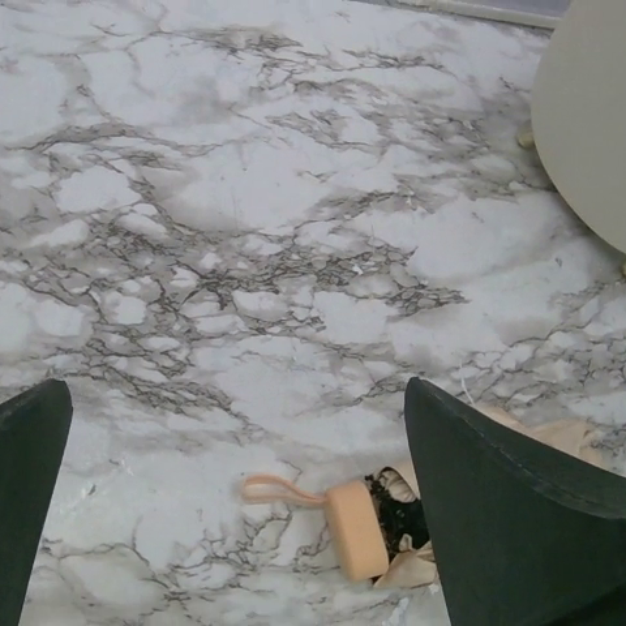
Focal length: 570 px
left or right to line up w/ the long tan strap?
Right.
how far in front of the tool tip is the long tan strap, along the approach
Round it.
Approximately 6cm.
